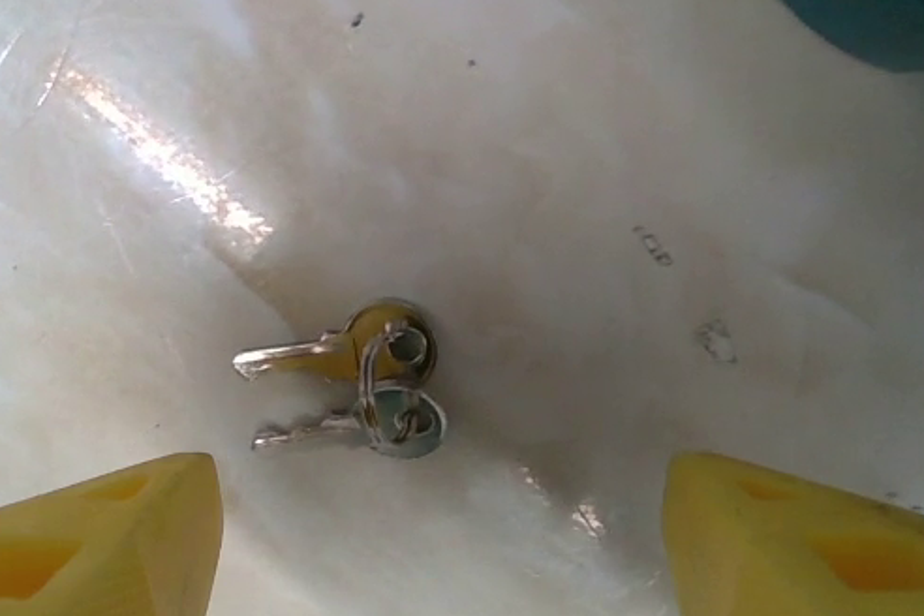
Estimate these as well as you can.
the key at <331, 357> along-axis offset from the fingertips - 1.9 centimetres.
the key at <331, 357> offset left or right of the jaws - 1.6 centimetres to the left.
